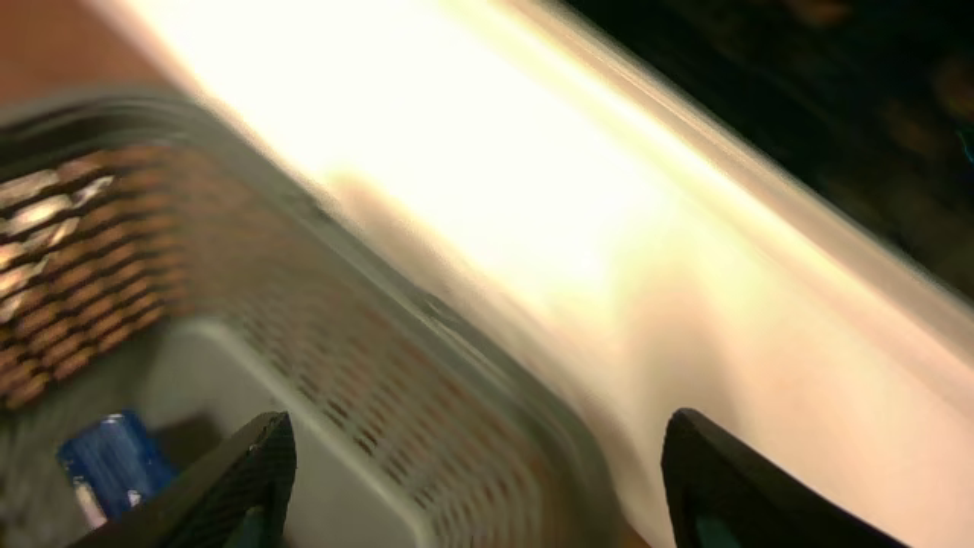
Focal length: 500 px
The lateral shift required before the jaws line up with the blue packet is 280 mm to the left.
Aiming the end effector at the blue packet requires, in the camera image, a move down.
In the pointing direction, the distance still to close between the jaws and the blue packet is 203 mm.
